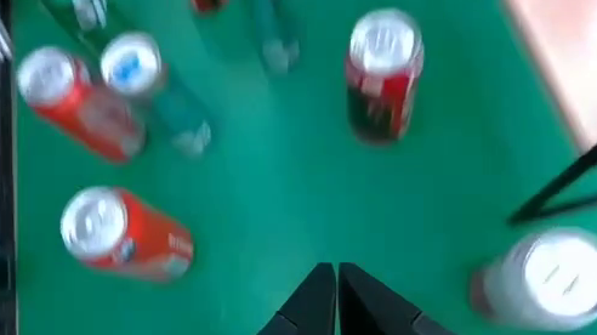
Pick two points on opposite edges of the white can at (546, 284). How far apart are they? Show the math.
True size ≈ 6.2 cm
Edge pixels: (546, 232), (546, 329)
Size in the image = 329 − 232 = 97 px
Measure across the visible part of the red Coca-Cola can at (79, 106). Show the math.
True size ≈ 5.4 cm
Edge pixels: (61, 127), (99, 85)
Size in the image = √((99 − 61)² + (127 − 85)²) = 57 px
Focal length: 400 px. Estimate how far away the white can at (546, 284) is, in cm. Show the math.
Distance = focal length × true size / size in the image = 400 × 6.2 / 97 = 25.6 cm
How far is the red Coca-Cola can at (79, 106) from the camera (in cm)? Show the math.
Distance = focal length × true size / size in the image = 400 × 5.4 / 57 = 37.9 cm
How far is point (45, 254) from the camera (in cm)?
43.5
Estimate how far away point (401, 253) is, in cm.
38.1
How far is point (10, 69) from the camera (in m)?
0.523
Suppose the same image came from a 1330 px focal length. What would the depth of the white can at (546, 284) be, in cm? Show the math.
Distance = focal length × true size / size in the image = 1330 × 6.2 / 97 = 85.0 cm
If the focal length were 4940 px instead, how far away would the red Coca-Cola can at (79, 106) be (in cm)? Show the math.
Distance = focal length × true size / size in the image = 4940 × 5.4 / 57 = 468.0 cm
